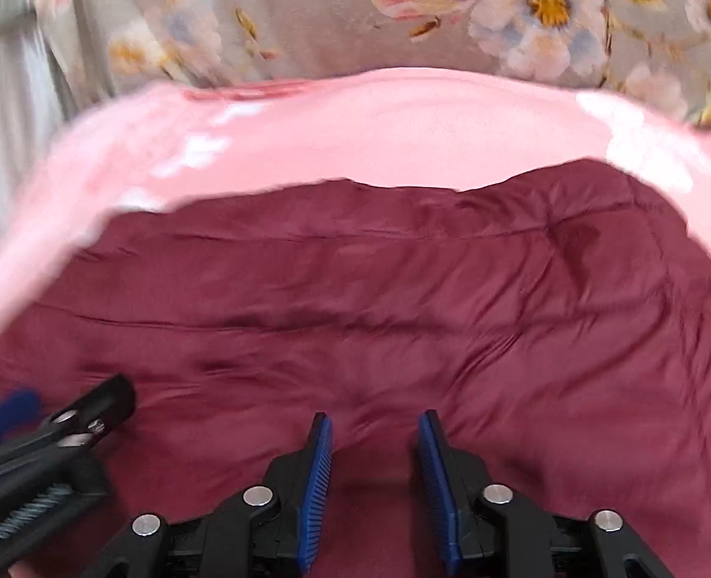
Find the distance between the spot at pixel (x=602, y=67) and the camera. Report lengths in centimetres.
42.0 centimetres.
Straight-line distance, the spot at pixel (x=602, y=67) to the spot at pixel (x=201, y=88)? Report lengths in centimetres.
71.2 centimetres.
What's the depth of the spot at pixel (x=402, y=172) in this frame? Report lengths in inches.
13.2 inches.
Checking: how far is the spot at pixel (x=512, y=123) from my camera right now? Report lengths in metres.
0.371 metres.
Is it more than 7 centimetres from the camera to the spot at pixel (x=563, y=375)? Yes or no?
Yes.
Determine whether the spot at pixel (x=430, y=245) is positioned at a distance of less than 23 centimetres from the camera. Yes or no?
Yes.
